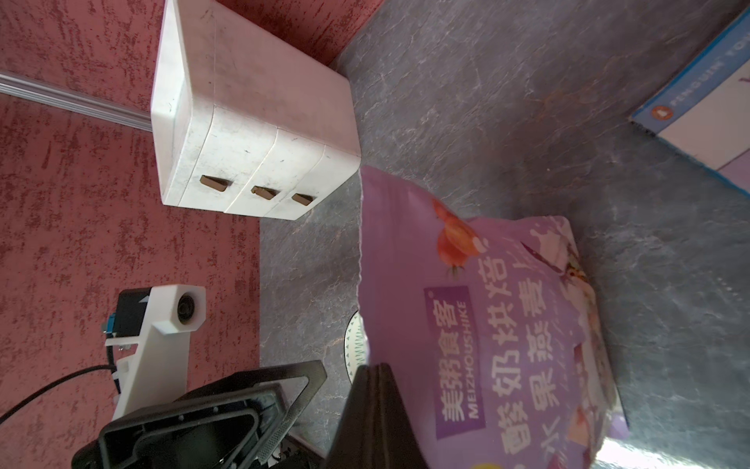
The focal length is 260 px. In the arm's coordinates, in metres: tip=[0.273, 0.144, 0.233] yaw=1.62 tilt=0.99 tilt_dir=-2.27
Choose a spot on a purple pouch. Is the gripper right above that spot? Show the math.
Purple pouch: pixel (528, 345)
Where the gripper would land: (553, 315)
Gap right in the image ≈ 0.025 m (measured parallel to the ground, though from here the point appears left of the landing spot)
Gap up in the image ≈ 0.003 m
Image right, in the arm's axes = (cos(yaw), sin(yaw)) = (cos(1.62), sin(1.62)) = (-0.049, 0.999)
Image up, in the arm's axes = (-sin(yaw), cos(yaw)) = (-0.999, -0.049)
Move = gap right × image right + gap up × image up = 0.025 × (-0.049, 0.999) + 0.003 × (-0.999, -0.049) = (-0.004, 0.025) m
New position = tip + move = (0.273, 0.144) + (-0.004, 0.025) = (0.269, 0.169) m
Distance to move = √((-0.004)² + 0.025²) = 0.025 m
Lined up (within 0.02 m)? 0.025 ≥ 0.02, so no
